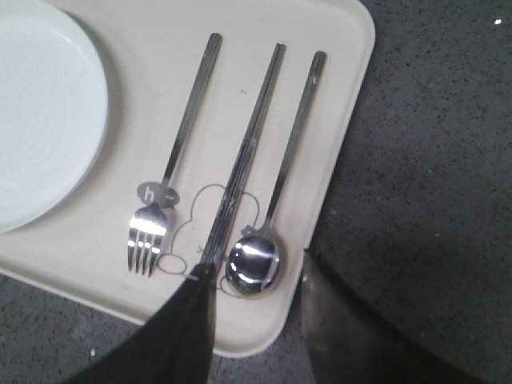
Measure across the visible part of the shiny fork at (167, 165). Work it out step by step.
Physical span ≈ 18.0 cm
Edge pixels: (134, 267), (210, 35)
Apparent span = √((210 - 134)² + (267 - 35)²) = 244 px
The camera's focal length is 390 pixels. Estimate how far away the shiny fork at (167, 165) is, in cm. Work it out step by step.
Distance = focal length × physical span / apparent span = 390 × 18.0 / 244 = 28.8 cm
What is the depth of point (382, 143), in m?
0.280
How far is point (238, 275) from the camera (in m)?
0.269
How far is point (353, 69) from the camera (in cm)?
28.6
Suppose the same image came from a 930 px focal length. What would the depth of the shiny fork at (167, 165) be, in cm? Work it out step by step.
Distance = focal length × physical span / apparent span = 930 × 18.0 / 244 = 68.6 cm
